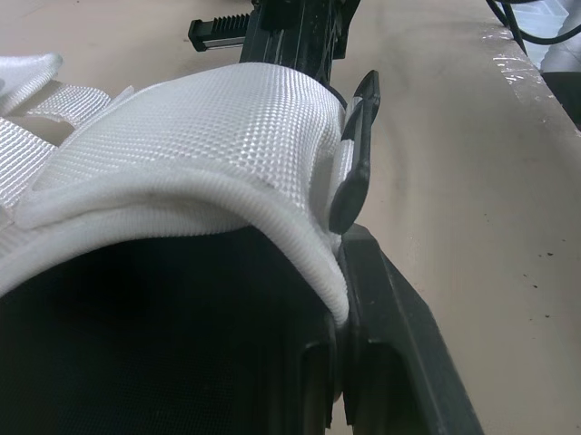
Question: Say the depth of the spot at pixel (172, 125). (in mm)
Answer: around 68 millimeters

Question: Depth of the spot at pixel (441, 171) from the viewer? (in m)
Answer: around 0.181 meters

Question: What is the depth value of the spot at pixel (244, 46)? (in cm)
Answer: around 13.3 centimeters

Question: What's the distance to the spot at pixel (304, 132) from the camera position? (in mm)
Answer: around 70 millimeters

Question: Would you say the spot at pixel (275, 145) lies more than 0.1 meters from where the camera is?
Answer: no

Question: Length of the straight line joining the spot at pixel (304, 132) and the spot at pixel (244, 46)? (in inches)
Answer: around 3.2 inches

